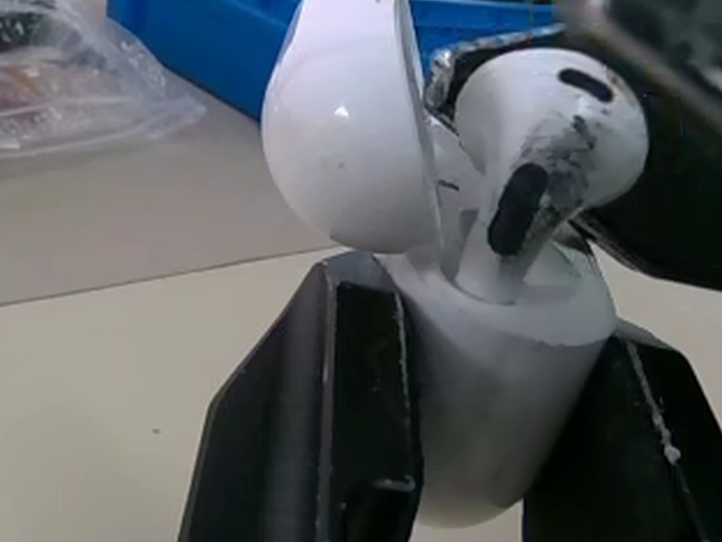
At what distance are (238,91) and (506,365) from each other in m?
0.434

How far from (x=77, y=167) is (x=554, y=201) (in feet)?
1.150

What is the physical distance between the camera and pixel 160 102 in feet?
1.397

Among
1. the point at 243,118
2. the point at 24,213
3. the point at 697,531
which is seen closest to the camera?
the point at 697,531

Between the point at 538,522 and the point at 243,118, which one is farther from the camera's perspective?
the point at 243,118

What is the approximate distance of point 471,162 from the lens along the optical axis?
0.248 feet

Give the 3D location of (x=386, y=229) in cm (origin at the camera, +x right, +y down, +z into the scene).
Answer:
(0.2, -0.3, 6.7)

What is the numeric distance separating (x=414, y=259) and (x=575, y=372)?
0.016m

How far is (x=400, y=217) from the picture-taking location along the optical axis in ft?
0.217

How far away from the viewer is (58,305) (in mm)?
298

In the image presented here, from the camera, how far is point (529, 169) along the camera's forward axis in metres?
0.070

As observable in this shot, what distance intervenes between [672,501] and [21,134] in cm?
34.9

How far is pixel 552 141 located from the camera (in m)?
0.070

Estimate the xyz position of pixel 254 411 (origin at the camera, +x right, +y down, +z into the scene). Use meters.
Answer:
(-0.008, 0.010, 0.065)

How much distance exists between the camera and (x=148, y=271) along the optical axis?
33.0 centimetres

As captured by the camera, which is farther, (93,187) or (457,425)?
(93,187)

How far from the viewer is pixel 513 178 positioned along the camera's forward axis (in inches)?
2.77

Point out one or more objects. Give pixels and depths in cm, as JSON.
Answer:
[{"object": "earbud case", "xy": [494, 404], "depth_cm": 7.1}]
